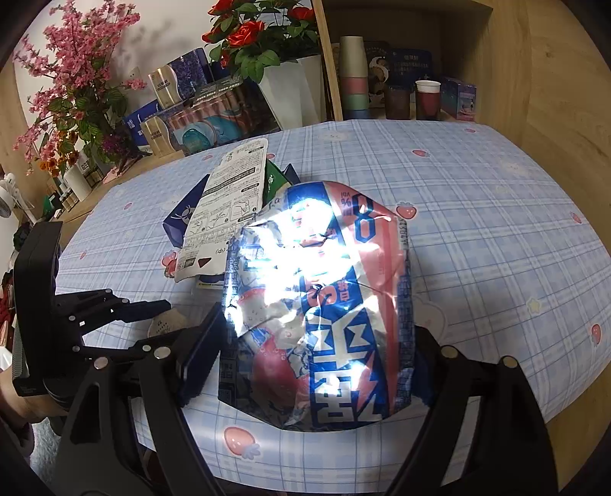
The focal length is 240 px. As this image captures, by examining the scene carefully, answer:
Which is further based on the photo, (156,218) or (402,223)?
(156,218)

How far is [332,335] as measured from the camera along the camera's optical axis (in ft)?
0.27

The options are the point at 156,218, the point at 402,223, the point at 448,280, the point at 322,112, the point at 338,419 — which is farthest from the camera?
the point at 322,112

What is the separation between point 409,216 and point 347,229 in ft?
0.59

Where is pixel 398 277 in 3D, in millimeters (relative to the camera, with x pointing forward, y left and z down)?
(85, -36, 13)

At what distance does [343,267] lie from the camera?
0.298ft

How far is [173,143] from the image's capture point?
2.269ft

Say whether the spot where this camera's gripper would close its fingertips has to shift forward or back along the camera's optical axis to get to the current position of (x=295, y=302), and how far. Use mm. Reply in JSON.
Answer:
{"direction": "back", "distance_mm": 39}

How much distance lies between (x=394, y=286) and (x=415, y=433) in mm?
120

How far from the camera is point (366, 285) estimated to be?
8.6 centimetres

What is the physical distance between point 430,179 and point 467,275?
0.16 meters

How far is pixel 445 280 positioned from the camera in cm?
18.2

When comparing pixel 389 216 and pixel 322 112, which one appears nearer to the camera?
pixel 389 216

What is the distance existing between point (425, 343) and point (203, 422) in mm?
172

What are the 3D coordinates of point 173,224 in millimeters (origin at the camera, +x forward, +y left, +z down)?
(248, 157, -23)

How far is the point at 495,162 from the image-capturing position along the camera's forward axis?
0.30 meters

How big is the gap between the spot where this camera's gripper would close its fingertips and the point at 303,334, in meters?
0.04

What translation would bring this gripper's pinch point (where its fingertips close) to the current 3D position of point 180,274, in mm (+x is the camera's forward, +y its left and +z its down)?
(74, 122, -8)

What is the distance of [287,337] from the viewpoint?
8.6 cm

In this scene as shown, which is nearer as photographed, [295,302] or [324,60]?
[295,302]

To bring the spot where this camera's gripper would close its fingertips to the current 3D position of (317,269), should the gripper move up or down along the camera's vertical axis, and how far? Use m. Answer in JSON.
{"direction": "up", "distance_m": 0.027}

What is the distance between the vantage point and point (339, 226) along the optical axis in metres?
0.10

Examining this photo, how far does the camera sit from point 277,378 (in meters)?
0.08

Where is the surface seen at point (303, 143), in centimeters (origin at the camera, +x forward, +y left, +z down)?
(42.6, 0.4, -19.5)

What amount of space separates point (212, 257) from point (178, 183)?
32.5 centimetres

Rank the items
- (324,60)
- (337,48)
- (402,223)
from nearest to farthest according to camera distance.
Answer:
(402,223) < (337,48) < (324,60)

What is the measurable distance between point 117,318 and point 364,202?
228mm
